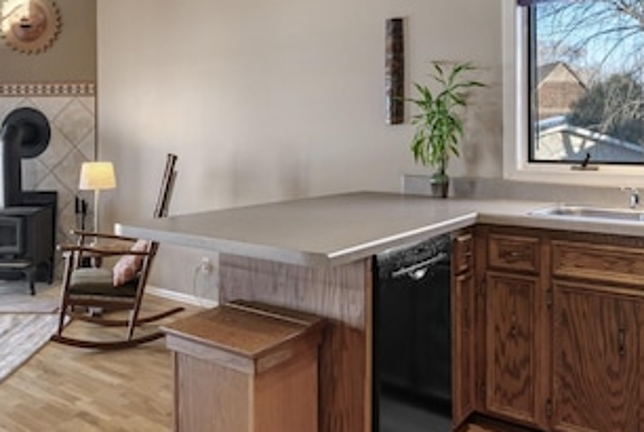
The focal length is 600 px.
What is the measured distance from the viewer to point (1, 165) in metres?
4.83

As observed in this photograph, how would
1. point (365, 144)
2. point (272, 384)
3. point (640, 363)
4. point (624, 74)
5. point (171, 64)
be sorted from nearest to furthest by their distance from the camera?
point (272, 384), point (640, 363), point (624, 74), point (365, 144), point (171, 64)

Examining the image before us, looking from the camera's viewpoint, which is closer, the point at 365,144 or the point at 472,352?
the point at 472,352

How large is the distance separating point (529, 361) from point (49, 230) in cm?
396

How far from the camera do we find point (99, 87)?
5188 millimetres

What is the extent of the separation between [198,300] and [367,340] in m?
2.83

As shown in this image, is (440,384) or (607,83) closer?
(440,384)

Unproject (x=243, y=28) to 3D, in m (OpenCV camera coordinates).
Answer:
(-0.58, -1.36, 4.19)

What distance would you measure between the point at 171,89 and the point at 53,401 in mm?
2578

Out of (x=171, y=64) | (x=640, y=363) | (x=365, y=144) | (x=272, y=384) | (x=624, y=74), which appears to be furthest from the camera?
(x=171, y=64)

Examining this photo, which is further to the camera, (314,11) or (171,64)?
(171,64)

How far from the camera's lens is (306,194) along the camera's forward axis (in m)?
4.07

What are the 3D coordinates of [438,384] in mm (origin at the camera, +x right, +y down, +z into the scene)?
(432, 634, 2542)

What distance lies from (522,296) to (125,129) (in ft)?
11.8

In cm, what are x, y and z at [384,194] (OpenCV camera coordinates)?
(33, -14, 353)

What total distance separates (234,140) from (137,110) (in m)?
1.14

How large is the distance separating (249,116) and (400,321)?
7.95 ft

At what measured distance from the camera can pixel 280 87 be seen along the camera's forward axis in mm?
4066

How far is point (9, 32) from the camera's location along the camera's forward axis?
5.00m

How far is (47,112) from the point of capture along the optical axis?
16.9 feet

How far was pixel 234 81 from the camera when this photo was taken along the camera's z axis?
428cm

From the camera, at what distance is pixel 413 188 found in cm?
356

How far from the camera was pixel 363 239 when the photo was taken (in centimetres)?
200
